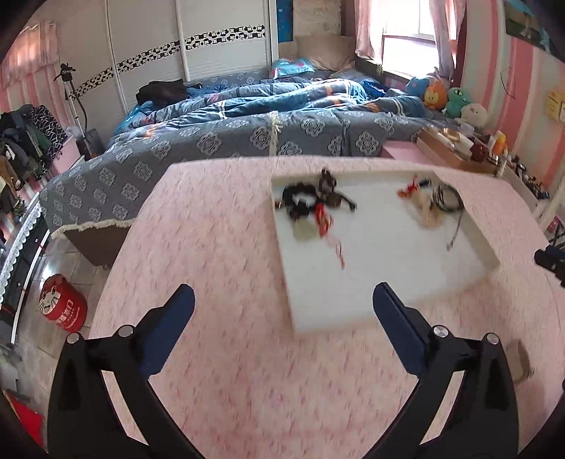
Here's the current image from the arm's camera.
Query: How far back from the lens is the point at x=224, y=318, in cm? Return JSON.
Result: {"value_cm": 22.3}
Query: i need the depth for the point at x=341, y=130
Use cm. Return JSON.
Result: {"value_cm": 68.4}
Query: How much distance lies between the point at x=140, y=116 and the point at x=341, y=130, point to point, in cm? Return JSON.
Result: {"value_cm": 170.4}
